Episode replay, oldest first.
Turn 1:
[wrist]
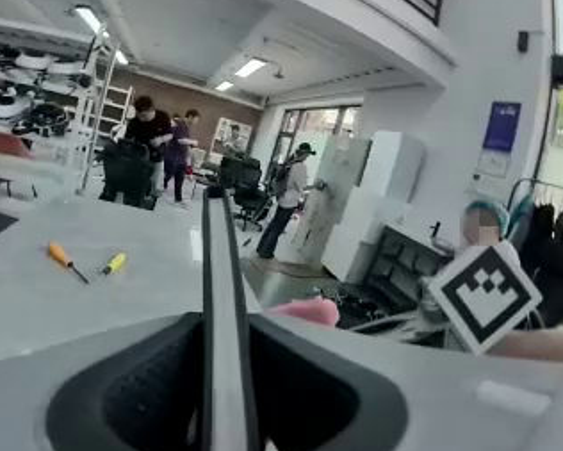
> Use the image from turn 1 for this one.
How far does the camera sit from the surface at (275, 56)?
~3.78 metres.
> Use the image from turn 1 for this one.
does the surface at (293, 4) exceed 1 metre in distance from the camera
Yep.
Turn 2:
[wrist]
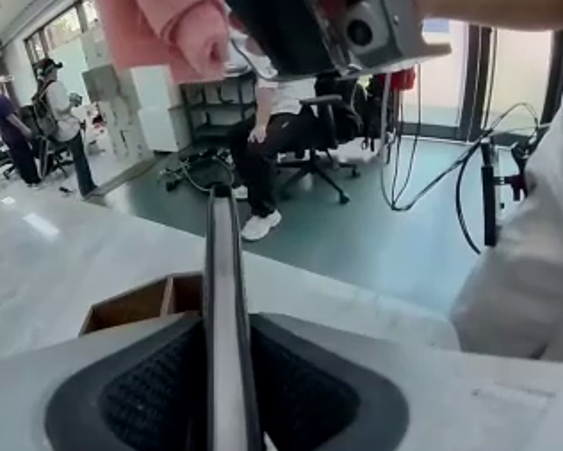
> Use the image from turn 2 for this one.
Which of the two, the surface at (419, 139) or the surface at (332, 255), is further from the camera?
The surface at (419, 139).
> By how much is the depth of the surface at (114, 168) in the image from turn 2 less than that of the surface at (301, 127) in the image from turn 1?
2.39 metres.
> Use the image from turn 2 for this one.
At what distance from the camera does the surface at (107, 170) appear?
~2.68 metres.
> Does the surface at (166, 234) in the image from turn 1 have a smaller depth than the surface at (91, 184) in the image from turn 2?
Yep.
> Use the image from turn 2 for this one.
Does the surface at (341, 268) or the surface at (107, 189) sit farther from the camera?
The surface at (107, 189).
